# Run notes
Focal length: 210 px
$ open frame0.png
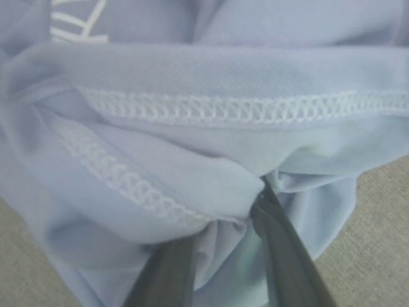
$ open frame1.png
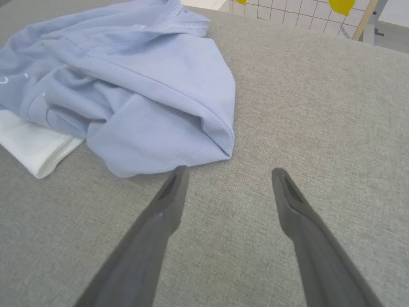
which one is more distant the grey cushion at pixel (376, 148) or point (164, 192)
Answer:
That's the grey cushion at pixel (376, 148).
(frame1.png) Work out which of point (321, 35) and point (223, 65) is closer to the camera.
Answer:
It looks like point (223, 65) is nearer.
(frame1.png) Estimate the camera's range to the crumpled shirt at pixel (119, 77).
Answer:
About 172 mm.
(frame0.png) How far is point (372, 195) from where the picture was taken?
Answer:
About 107 mm.
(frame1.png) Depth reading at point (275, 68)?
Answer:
Its depth is about 242 mm.
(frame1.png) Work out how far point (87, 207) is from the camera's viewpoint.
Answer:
The camera is 190 mm from point (87, 207).
